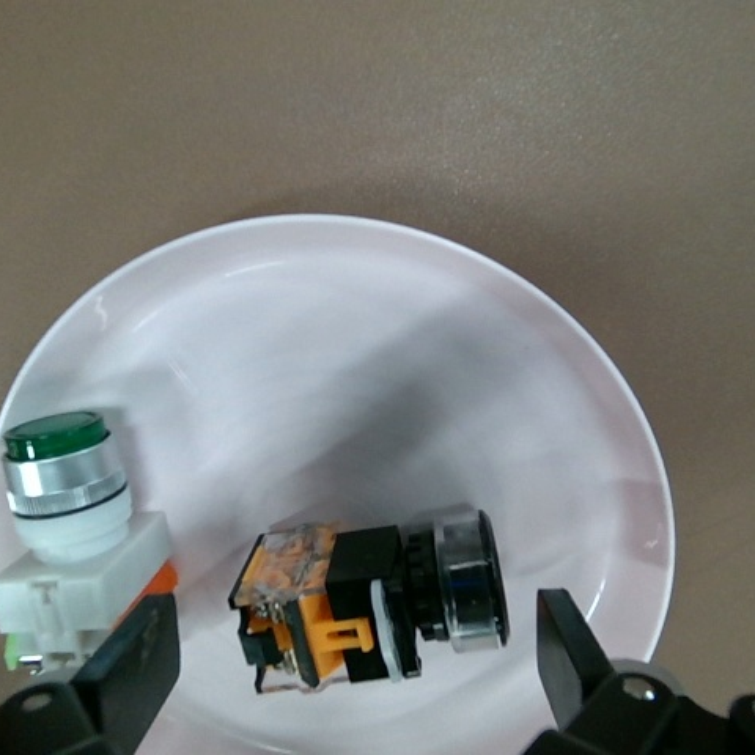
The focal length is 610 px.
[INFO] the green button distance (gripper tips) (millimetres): 88
